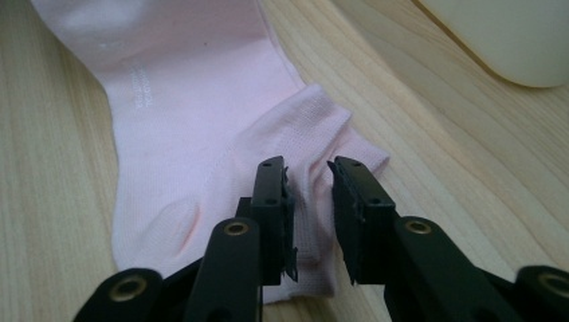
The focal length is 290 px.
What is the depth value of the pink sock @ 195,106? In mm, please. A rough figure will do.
Approximately 121 mm.
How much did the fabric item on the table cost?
I can't tell from the photo.
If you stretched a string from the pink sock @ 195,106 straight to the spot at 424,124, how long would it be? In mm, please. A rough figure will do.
Approximately 102 mm.
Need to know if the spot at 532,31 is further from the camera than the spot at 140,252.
Yes.
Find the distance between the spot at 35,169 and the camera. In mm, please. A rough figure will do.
Approximately 122 mm.
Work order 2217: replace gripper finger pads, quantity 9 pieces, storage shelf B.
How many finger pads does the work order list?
9 pieces.
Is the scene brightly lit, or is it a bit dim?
A bit dim.
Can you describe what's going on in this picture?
A black two-jawed gripper is positioned over a pale pink sock lying on a light wood-grain surface, with part of a pale cream object in the top right corner.
